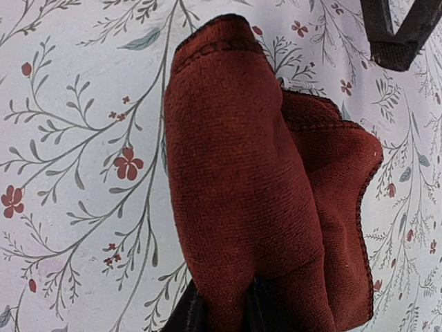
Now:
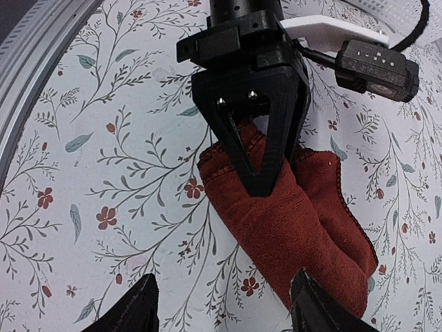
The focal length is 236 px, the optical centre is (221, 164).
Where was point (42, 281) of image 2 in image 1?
out of view
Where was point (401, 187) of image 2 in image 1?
[414, 184]
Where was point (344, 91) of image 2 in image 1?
[364, 47]
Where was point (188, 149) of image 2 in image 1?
[126, 100]
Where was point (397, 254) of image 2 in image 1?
[396, 267]
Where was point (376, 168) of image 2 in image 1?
[392, 155]
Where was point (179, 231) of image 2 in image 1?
[104, 228]
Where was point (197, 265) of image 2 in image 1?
[130, 278]
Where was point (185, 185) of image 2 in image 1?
[115, 158]
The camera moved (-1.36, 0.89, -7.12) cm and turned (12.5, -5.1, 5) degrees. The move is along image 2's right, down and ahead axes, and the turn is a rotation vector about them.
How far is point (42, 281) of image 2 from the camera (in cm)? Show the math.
In image 1: out of view, so can't triangulate
Estimated depth: about 13.9 cm
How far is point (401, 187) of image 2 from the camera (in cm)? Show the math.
In image 1: (414, 184)
Lens distortion: too large to triangulate
Estimated depth: about 21.1 cm
